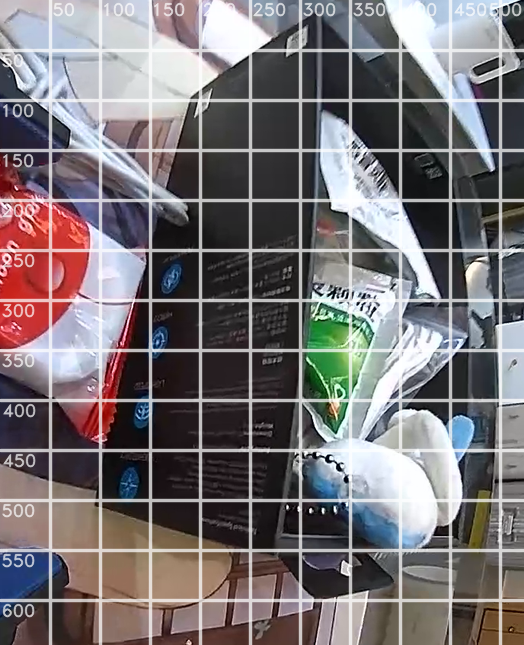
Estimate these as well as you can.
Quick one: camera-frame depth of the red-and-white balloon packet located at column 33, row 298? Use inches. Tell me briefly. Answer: Its depth is about 4.2 inches.
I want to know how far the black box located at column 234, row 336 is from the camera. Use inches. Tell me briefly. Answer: The depth is 4.5 inches.
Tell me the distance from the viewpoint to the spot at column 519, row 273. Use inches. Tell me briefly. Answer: The depth is 73.7 inches.
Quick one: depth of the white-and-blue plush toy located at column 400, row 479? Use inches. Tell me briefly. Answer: Approximately 4.2 inches.
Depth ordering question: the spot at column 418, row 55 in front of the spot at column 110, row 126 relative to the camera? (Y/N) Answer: N
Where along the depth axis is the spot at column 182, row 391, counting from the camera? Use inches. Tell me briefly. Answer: Looks like 4.7 inches.
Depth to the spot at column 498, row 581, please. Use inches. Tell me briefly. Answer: Maybe 70.2 inches.
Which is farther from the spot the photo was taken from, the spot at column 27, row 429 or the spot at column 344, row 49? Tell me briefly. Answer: That would be the spot at column 344, row 49.
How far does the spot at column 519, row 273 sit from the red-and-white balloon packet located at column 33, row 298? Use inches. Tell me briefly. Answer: Straight line: 85.0 inches.
